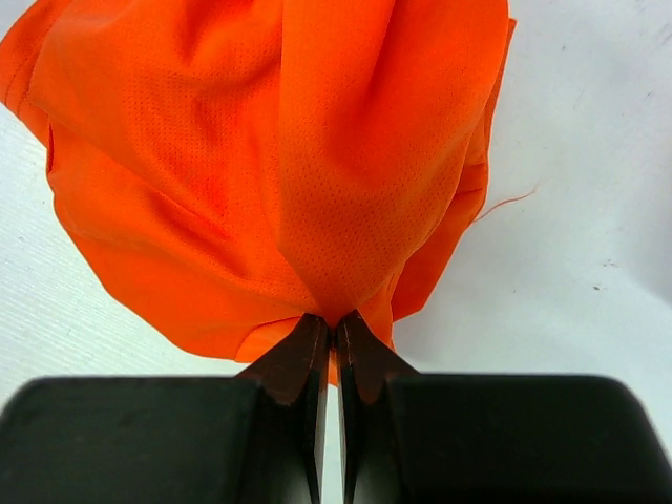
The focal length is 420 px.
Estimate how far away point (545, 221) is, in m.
0.242
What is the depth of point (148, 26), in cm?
12.9
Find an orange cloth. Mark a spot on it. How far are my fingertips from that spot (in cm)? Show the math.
Where the fingertips would meet: pixel (332, 308), depth: about 14.9 cm
Orange cloth: pixel (265, 162), depth: about 13.5 cm
Forward = object depth - fingertip depth = 13.5 - 14.9 = -1.4 cm
Right of the fingertips: about -2.2 cm
Down from the fingertips: about -5.0 cm
Distance = sqrt(forward^2 + right^2 + down^2) = sqrt((-1.4)^2 + (-2.2)^2 + (-5.0)^2) = 5.6 cm
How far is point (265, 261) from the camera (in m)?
0.142
